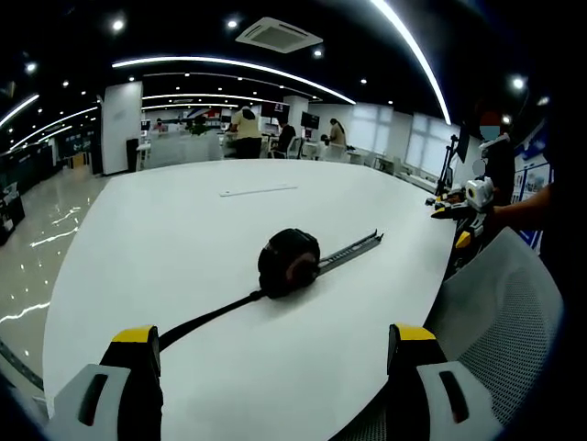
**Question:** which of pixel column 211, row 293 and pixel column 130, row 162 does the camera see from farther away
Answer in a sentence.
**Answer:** Of pixel column 211, row 293 and pixel column 130, row 162, the one sitting further away is pixel column 130, row 162.

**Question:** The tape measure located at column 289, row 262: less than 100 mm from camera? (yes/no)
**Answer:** No

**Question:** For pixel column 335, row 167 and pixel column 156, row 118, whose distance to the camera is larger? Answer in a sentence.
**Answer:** Looking at pixel column 335, row 167 and pixel column 156, row 118, the one further back is pixel column 156, row 118.

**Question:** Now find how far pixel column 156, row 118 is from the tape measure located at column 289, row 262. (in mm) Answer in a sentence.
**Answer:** The real-world distance between the tape measure located at column 289, row 262 and pixel column 156, row 118 is approximately 7395 mm.

